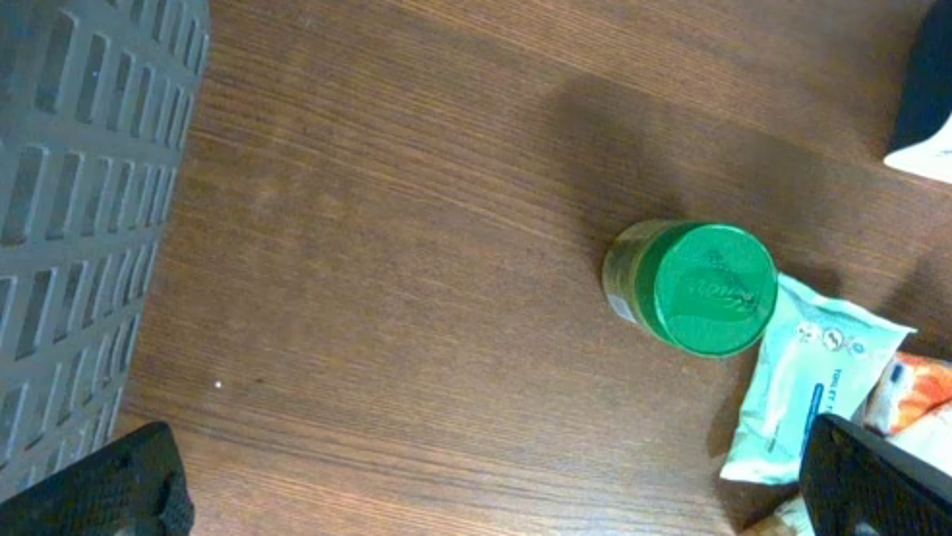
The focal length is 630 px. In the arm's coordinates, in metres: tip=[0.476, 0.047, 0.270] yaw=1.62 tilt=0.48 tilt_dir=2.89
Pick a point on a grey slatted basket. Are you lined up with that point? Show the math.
Grey slatted basket: pixel (45, 26)
Going straight down, the gripper lands at: (423, 289)
Error right in the picture ≈ -0.106 m
Error up in the picture ≈ 0.086 m
Picture right, in the arm's axes = (cos(yaw), sin(yaw)) = (cos(1.62), sin(1.62)) = (-0.049, 0.999)
Picture up, in the arm's axes = (-sin(yaw), cos(yaw)) = (-0.999, -0.049)
Move = error right × picture right + error up × picture up = -0.106 × (-0.049, 0.999) + 0.086 × (-0.999, -0.049) = (-0.081, -0.110) m
Target = tip + move = (0.476, 0.047) + (-0.081, -0.110) = (0.395, -0.063) m
Distance to move = √((-0.081)² + (-0.110)²) = 0.137 m
Lined up (within 0.02 m)? 0.137 ≥ 0.02, so no
